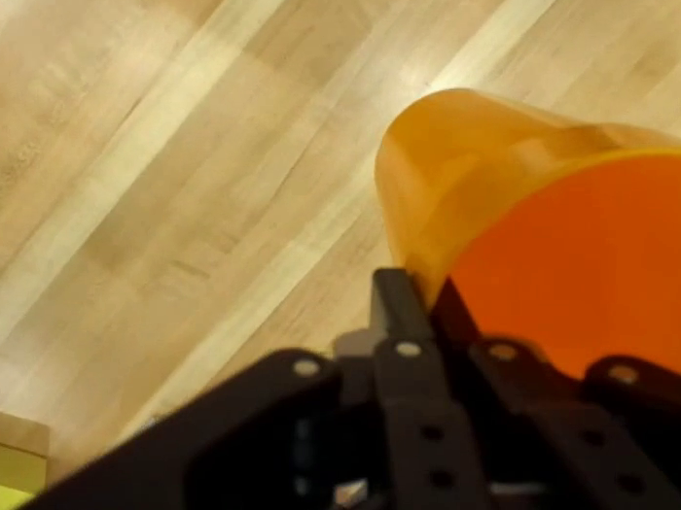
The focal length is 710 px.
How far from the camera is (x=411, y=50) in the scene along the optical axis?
43.7 centimetres

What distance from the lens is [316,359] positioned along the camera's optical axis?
12.0 cm

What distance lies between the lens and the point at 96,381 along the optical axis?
468mm

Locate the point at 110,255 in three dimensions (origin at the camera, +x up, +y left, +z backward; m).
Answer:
(-0.001, 0.143, -0.432)

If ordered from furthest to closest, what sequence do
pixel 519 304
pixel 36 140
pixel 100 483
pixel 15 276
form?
1. pixel 15 276
2. pixel 36 140
3. pixel 519 304
4. pixel 100 483

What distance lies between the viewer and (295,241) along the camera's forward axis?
468 mm

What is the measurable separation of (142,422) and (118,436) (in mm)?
20

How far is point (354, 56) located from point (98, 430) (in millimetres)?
304

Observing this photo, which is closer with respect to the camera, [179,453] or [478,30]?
[179,453]

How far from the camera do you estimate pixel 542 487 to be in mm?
99

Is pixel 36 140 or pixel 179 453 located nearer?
pixel 179 453

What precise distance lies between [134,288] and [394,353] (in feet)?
1.147

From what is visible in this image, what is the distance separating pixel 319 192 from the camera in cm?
45.9

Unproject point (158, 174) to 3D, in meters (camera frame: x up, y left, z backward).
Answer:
(0.048, 0.109, -0.419)

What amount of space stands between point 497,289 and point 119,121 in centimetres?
25.5

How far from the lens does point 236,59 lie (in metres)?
0.405

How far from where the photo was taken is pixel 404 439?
0.096 m

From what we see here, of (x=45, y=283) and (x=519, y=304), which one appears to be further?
(x=45, y=283)

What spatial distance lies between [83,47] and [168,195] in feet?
0.324

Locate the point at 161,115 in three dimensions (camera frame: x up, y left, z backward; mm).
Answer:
(81, 103, -405)

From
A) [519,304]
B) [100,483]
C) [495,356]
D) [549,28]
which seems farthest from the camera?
[549,28]

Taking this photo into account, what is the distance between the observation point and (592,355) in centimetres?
22.1
